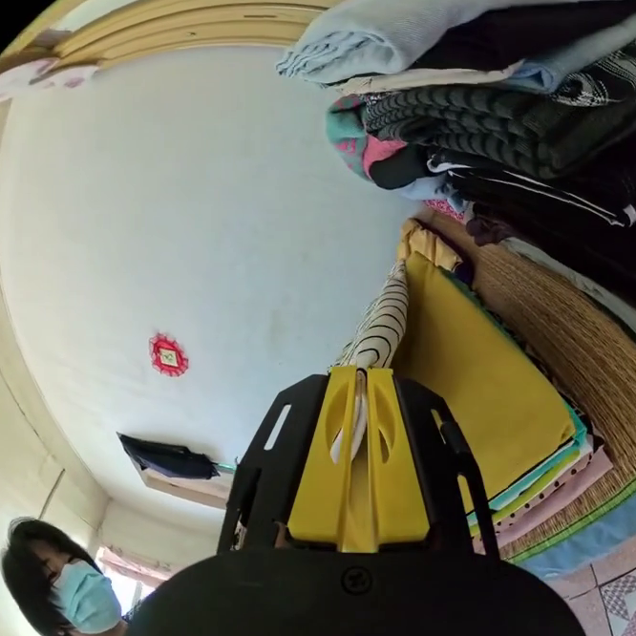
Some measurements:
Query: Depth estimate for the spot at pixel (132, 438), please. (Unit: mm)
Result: Approx. 1785 mm
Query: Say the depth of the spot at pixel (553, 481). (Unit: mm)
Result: Approx. 170 mm
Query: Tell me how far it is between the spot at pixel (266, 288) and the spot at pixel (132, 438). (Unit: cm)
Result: Approx. 177.5 cm
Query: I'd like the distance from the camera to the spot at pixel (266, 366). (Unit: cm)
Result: Approx. 135.7 cm
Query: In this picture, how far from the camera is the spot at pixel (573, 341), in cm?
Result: Approx. 26.1 cm
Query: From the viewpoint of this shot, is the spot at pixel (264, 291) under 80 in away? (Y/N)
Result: Y
